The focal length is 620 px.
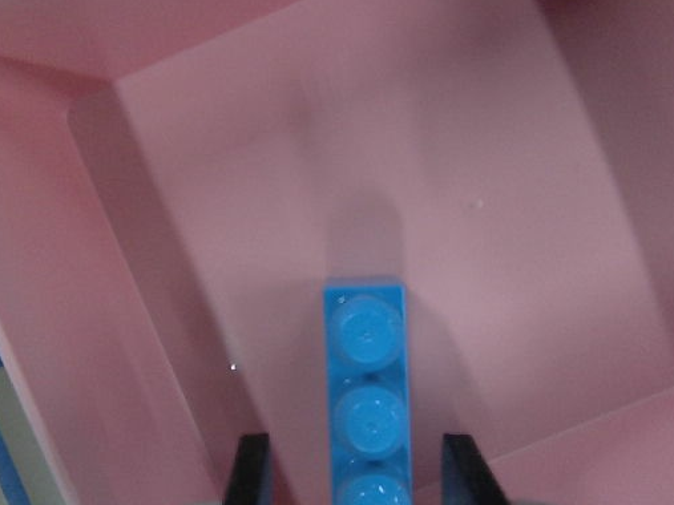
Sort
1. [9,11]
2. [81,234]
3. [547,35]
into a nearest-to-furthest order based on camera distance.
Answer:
[9,11] < [81,234] < [547,35]

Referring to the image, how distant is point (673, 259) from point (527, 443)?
10.4 cm

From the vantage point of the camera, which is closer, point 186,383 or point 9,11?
point 9,11

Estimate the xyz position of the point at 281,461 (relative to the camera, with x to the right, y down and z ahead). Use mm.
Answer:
(-25, 95, 281)

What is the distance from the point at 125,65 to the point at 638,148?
0.23 meters

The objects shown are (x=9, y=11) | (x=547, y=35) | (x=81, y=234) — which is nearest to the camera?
(x=9, y=11)

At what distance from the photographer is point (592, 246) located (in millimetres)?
277

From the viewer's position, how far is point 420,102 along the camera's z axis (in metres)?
0.27

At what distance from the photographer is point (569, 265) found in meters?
0.28

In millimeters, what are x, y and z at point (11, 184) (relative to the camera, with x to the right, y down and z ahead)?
(-112, -23, 207)

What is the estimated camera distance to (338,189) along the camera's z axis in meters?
0.27

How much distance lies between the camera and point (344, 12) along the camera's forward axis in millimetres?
270

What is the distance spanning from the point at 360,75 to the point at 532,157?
8.4 centimetres

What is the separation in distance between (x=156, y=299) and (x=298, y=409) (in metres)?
0.08

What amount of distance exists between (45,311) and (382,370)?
117mm

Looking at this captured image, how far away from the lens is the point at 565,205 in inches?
10.86

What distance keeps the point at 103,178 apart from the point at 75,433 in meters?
0.12

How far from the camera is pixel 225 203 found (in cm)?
27.4

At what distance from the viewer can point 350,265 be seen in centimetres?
27.6

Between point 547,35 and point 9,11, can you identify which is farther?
point 547,35

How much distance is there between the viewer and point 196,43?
267mm

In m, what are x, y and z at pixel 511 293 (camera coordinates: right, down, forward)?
(0.077, 0.018, 0.278)
